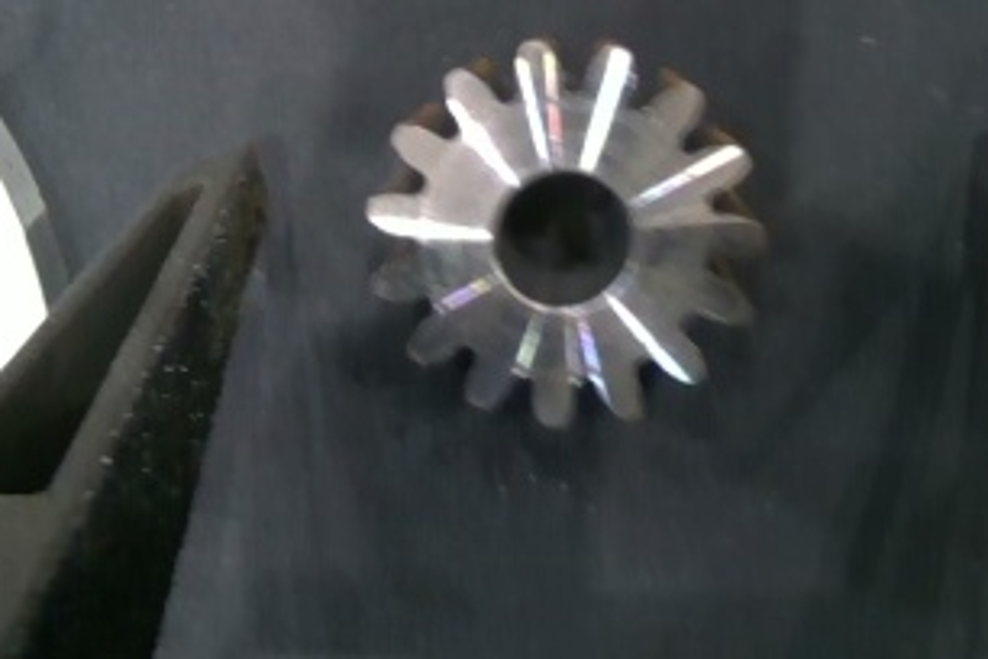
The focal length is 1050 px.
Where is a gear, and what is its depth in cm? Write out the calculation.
Pixel: (566, 234)
Endpoints: (398, 247), (742, 216)
Size in pixels = sqrt((742 - 398)**2 + (247 - 216)**2) = 345 px
Real size ~ 3.8 cm
Depth = focal length * real size / size in pixels = 1050 * 3.8 / 345 = 11.6 cm
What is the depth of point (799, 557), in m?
0.145
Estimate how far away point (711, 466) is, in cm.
14.3
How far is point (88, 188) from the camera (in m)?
0.138
